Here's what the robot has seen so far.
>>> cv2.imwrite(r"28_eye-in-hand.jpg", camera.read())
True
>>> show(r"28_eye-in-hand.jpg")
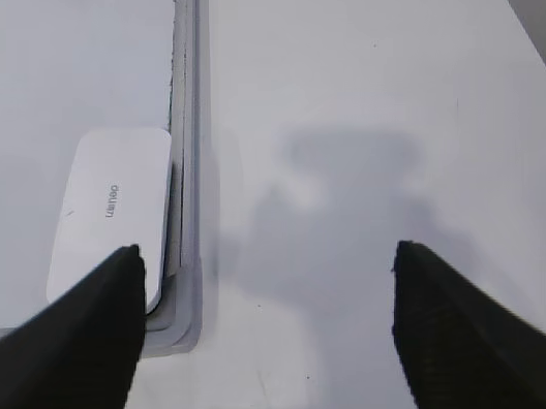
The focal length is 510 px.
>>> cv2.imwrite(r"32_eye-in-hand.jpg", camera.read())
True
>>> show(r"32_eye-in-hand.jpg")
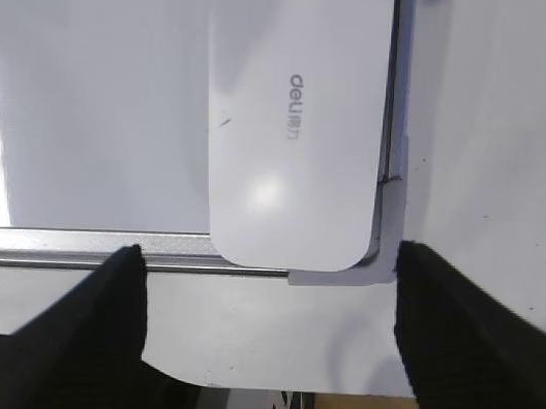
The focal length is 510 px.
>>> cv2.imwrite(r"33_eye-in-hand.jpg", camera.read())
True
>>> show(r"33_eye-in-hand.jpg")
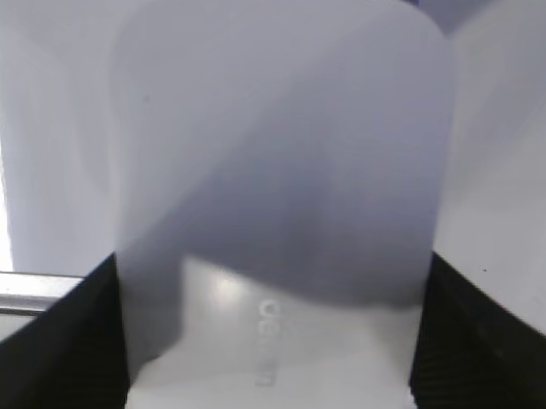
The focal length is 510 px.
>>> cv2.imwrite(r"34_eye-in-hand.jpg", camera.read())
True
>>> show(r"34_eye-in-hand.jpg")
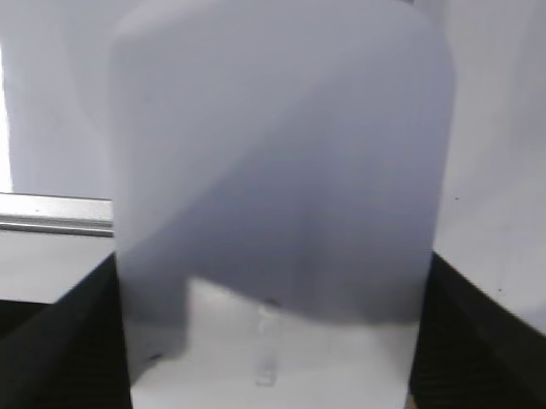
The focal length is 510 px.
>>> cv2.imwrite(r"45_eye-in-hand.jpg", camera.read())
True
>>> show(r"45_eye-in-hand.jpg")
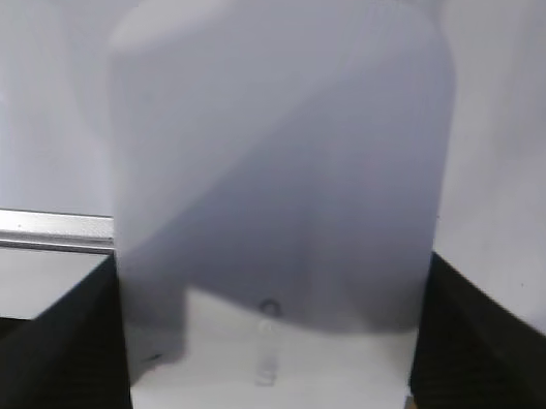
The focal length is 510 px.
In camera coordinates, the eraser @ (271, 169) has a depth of 0.093 meters.
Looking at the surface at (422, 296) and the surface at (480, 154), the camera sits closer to the surface at (422, 296).
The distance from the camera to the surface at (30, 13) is 0.231 meters.
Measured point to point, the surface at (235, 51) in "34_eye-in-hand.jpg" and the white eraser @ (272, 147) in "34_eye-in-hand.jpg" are 0.018 meters apart.
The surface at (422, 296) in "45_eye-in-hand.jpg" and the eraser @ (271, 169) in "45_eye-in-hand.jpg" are 0.040 meters apart.
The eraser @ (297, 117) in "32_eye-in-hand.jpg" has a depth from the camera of 0.177 meters.
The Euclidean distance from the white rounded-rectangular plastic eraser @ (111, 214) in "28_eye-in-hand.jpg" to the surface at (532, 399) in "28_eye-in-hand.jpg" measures 0.257 meters.
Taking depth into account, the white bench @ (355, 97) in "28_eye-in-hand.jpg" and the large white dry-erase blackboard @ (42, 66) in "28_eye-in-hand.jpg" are 0.257 meters apart.
